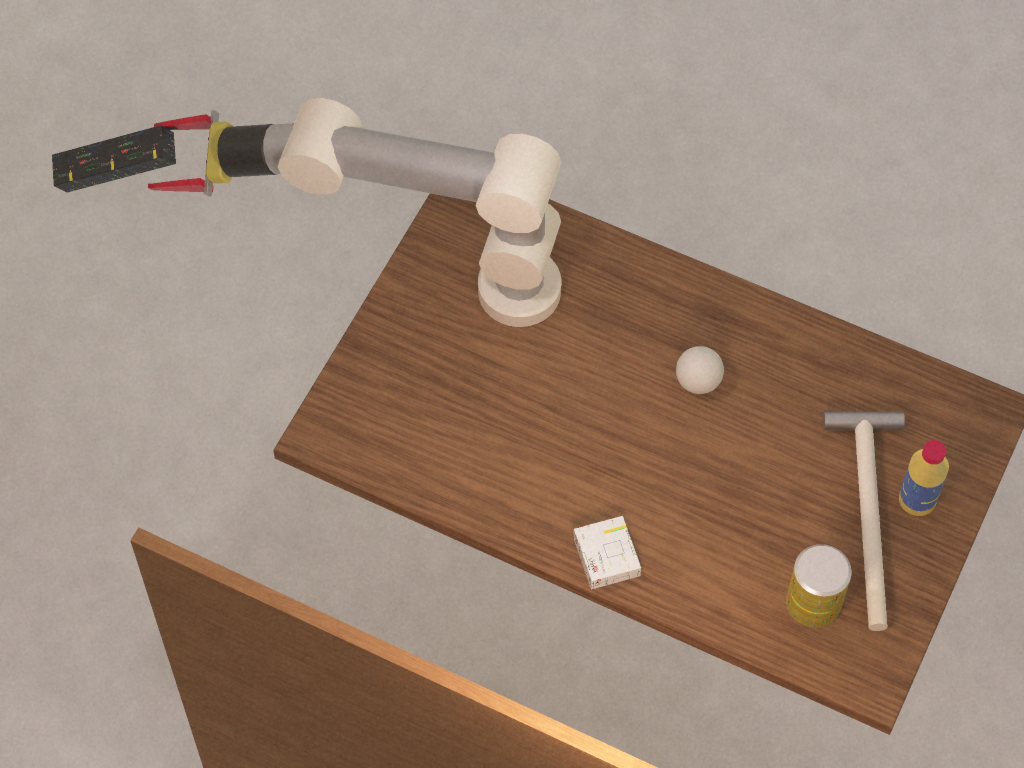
- So how far away from us is the hammer at column 868, row 498 in this picture? Report lengths in feet. Answer in JSON.
- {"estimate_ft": 10.5}
- Find the distance between the box at column 114, row 159 and the camera. Report lengths in feet. Answer in JSON.
- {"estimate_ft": 11.0}
- How much distance separates the camera from the ball at column 699, row 370? Report lengths in feet. Answer in JSON.
- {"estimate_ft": 10.6}
- What depth would a depth sensor at the camera report for the surface at column 146, row 148? Report lengths in feet. Answer in JSON.
- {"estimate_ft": 10.9}
- What's the distance to the surface at column 492, row 174 from the camera position? Report lengths in feet. Answer in JSON.
- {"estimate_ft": 10.2}
- Where along the depth axis is the surface at column 695, row 392, counting from the camera? Report lengths in feet. Answer in JSON.
- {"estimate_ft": 10.7}
- Find the depth of the surface at column 133, row 151. Report lengths in feet. Answer in JSON.
- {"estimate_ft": 10.9}
- Is the surface at column 813, row 417 nearer than 20 ft to the camera or not? Answer in JSON.
- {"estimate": true}
